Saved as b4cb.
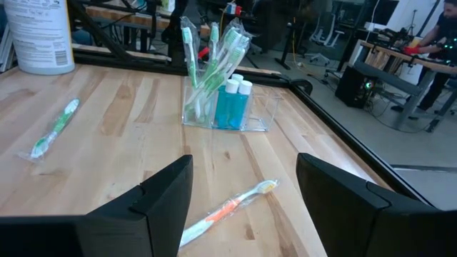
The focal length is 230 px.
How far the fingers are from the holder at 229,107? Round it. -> 33 cm.
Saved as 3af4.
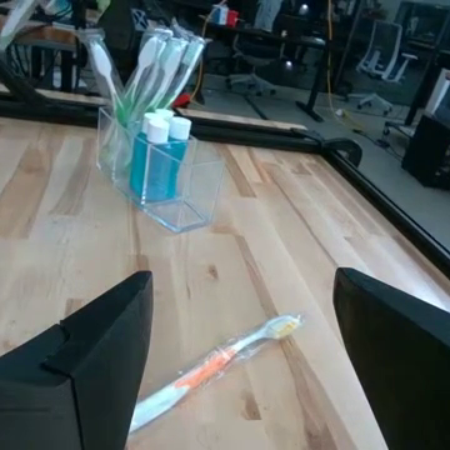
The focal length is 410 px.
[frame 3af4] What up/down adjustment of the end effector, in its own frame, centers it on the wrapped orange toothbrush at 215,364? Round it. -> 14 cm down.
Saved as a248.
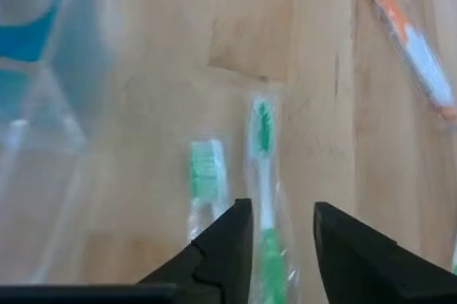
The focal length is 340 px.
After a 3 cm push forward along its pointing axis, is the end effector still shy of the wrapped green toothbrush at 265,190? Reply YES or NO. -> YES.
